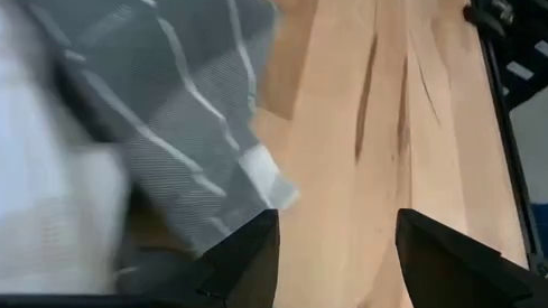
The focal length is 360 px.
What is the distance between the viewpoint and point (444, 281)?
7.1 centimetres

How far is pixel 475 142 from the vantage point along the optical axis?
300 mm

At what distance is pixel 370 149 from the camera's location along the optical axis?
0.245m

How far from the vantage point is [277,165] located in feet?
0.680

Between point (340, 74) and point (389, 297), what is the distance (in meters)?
0.162

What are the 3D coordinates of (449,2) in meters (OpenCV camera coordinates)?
(0.212, -0.182, 0.426)

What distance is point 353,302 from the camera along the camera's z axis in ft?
0.592

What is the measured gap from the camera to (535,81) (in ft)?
1.666

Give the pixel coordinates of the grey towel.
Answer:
(147, 81)

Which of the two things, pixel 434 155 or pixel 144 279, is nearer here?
pixel 144 279

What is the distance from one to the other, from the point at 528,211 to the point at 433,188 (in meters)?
0.097

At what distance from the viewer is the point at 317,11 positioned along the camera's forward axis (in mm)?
306

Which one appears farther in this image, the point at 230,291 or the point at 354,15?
the point at 354,15

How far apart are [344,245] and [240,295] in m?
0.142

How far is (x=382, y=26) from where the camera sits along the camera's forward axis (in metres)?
0.336

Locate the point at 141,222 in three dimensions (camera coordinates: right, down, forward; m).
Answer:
(-0.054, 0.028, 0.152)

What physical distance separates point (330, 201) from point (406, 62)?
0.180 metres

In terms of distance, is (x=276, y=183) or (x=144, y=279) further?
(x=276, y=183)
